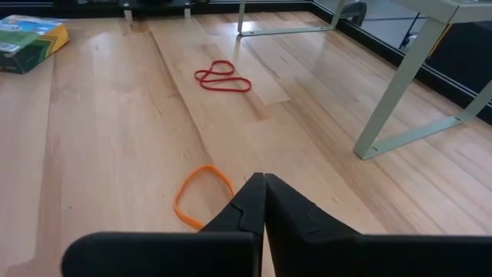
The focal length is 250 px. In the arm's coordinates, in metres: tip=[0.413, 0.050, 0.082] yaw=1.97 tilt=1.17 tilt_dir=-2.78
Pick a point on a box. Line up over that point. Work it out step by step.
Box: pixel (33, 35)
Where the gripper would land: (245, 265)
Gap right in the picture ~ -0.273 m
Gap up in the picture ~ 0.250 m
Picture right, in the arm's axes = (cos(yaw), sin(yaw)) = (cos(1.97), sin(1.97)) = (-0.389, 0.921)
Picture up, in the arm's axes = (-sin(yaw), cos(yaw)) = (-0.921, -0.389)
Move = gap right * picture right + gap up * picture up = -0.273 * (-0.389, 0.921) + 0.250 * (-0.921, -0.389) = (-0.124, -0.349) m
New position = tip + move = (0.413, 0.050) + (-0.124, -0.349) = (0.289, -0.299) m
Length of the move = sqrt((-0.124)**2 + (-0.349)**2) = 0.370 m
Lined up before the move (within 0.02 m)? 0.370 >= 0.02, so no
